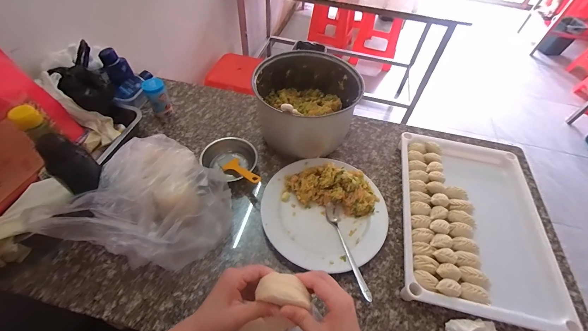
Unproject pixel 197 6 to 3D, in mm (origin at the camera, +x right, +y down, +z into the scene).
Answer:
(-417, -685, 1148)

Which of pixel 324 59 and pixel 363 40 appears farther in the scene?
pixel 363 40

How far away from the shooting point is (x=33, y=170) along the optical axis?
48.9 centimetres

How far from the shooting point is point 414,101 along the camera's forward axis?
1.56 metres

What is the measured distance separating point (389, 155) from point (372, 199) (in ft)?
0.57

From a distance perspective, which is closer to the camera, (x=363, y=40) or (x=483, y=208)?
(x=483, y=208)

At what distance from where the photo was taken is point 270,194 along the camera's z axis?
0.55m

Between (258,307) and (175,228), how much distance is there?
214mm

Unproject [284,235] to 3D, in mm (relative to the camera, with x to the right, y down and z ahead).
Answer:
(-18, 132, 500)

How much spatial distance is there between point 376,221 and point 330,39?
2203mm

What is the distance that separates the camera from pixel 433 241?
0.48m

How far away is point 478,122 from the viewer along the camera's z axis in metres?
1.85

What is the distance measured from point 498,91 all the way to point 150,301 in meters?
2.66

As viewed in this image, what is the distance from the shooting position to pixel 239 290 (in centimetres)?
34.0

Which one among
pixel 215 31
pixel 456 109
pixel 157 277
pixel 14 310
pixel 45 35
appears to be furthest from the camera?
pixel 456 109

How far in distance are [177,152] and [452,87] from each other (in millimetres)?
2353

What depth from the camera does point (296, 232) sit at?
510 mm

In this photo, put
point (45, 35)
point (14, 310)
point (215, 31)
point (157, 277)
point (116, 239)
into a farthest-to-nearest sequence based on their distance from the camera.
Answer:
point (215, 31) > point (45, 35) > point (14, 310) > point (157, 277) > point (116, 239)

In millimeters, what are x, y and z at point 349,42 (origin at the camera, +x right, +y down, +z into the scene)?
(471, -1049, 2273)

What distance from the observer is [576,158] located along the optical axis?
5.644 ft

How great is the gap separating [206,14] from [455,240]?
1.31m

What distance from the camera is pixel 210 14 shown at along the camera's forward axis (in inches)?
48.98
